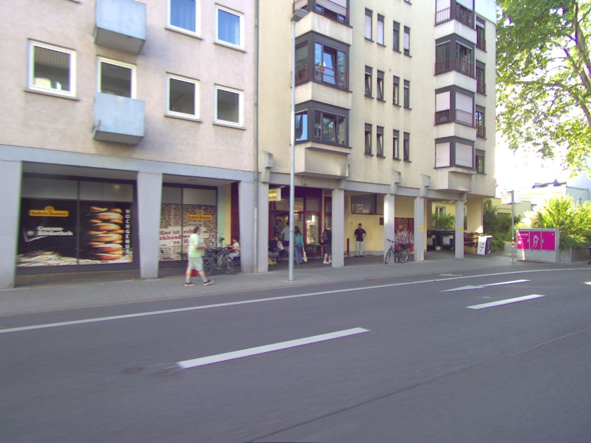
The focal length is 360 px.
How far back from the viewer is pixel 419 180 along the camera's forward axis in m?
19.4

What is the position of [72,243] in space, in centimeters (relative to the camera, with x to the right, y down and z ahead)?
(-817, 76, 1305)

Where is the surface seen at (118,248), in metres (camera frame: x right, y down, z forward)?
(-6.87, 1.00, 13.90)

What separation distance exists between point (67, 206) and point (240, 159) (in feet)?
21.3

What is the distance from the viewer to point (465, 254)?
20.8m

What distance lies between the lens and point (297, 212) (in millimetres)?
21063

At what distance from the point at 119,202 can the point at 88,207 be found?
43.3 inches

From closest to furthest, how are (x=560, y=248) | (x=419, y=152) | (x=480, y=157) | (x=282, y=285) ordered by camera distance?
1. (x=282, y=285)
2. (x=419, y=152)
3. (x=560, y=248)
4. (x=480, y=157)

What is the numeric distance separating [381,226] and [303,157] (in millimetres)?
9100

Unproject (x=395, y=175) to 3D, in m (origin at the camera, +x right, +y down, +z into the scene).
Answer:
(4.86, -2.15, 17.87)

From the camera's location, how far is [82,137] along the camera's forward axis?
35.0 feet

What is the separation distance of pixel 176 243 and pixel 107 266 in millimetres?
2768

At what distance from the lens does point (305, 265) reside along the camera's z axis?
14874mm

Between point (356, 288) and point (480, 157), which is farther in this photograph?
point (480, 157)

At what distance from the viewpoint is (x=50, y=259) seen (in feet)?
41.4

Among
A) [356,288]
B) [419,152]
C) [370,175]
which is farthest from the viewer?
[419,152]

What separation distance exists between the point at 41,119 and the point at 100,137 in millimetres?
1528

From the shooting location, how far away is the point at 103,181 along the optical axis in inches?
538

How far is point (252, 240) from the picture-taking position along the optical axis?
13803mm

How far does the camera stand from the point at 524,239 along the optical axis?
21988 millimetres

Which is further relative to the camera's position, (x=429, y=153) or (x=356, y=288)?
(x=429, y=153)

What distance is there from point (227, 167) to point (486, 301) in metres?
9.27
